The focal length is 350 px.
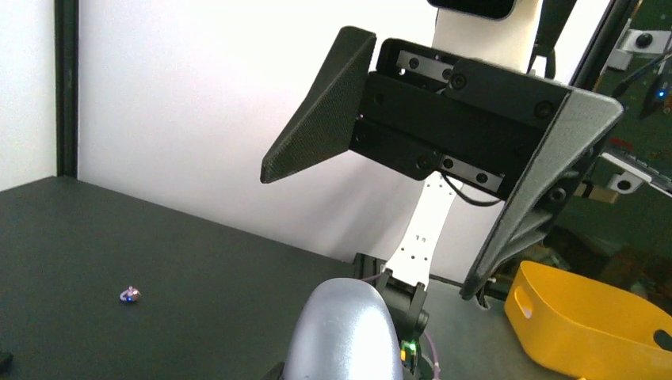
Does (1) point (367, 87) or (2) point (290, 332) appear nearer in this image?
(1) point (367, 87)

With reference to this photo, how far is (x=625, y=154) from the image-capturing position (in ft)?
1.923

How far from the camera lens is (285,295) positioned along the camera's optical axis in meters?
0.614

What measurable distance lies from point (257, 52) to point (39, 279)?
1.714ft

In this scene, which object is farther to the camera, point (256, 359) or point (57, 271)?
point (57, 271)

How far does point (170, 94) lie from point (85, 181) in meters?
0.321

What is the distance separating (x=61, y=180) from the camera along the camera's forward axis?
0.760 m

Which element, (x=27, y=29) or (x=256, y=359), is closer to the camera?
(x=256, y=359)

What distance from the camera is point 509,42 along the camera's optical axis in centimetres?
15.2

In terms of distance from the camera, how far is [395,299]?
0.449 m

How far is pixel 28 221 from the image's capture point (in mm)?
608

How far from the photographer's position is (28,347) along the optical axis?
15.91 inches

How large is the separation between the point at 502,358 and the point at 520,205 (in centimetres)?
61.3

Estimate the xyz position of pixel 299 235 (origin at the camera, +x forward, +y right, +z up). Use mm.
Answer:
(795, -90, -99)

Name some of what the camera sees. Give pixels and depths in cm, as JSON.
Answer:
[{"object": "yellow bin", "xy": [586, 328], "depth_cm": 55.5}]

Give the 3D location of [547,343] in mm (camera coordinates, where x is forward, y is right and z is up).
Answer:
(595, 363, -264)

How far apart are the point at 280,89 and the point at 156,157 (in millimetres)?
329

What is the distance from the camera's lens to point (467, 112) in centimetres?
16.9
